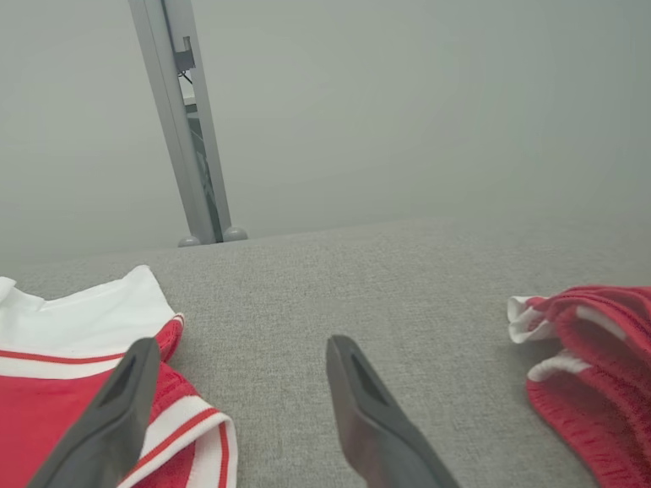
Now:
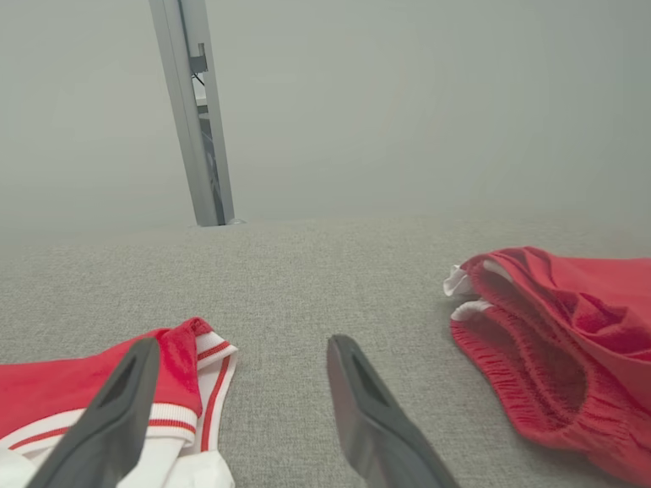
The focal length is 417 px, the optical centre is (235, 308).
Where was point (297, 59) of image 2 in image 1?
[294, 49]
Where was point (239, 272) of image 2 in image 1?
[243, 308]
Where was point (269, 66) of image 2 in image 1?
[263, 58]
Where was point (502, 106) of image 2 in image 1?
[522, 93]
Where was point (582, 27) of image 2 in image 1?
[609, 2]
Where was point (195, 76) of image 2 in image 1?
[182, 74]
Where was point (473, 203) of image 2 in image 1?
[491, 199]
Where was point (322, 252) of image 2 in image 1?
[342, 278]
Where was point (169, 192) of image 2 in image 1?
[158, 201]
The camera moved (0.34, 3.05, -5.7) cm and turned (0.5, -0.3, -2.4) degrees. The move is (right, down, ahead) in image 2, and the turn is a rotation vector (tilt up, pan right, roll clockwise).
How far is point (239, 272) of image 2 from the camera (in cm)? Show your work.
In image 1: (243, 308)
Lens distortion: small
With the camera's turn undone = (243, 308) rotated by (-0.5, 0.3, 2.4) degrees = (245, 312)
Disparity in y = 312 - 272 = 40 px
Pixels from centre = 312 - 308 = 4 px
Depth = (focal length · move down - pixels from centre · move ahead) / disparity = (417 · 3.05 - 4 · (-5.7)) / 40 = (1271.85 - (-22.8)) / 40 = 1294.65 / 40 = 32.4 cm
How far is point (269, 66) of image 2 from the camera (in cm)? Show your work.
In image 1: (263, 58)
Lens distortion: small
With the camera's turn undone = (263, 58) rotated by (-0.5, 0.3, 2.4) degrees = (275, 64)
Disparity in x = 275 - 269 = 6 px, too small to triangulate
Depth by eye ≈ 58.2 cm
